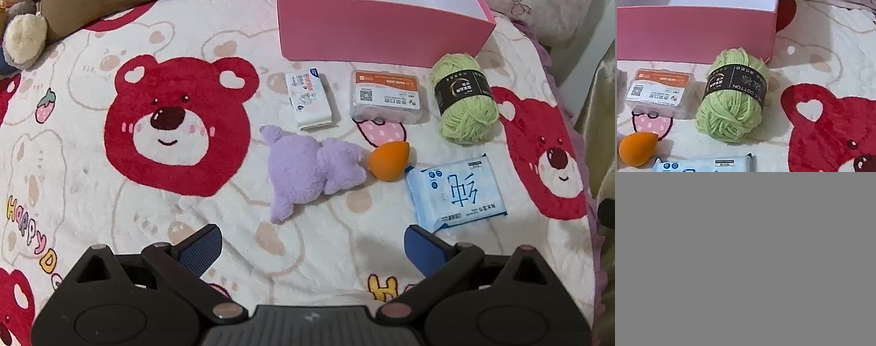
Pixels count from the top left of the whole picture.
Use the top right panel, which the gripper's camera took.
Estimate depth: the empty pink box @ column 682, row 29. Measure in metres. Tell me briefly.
I'd say 0.374 m.
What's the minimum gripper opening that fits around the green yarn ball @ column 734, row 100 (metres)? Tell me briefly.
Somewhere near 0.073 m.
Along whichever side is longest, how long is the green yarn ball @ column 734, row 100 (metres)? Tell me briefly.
0.114 m, roughly.
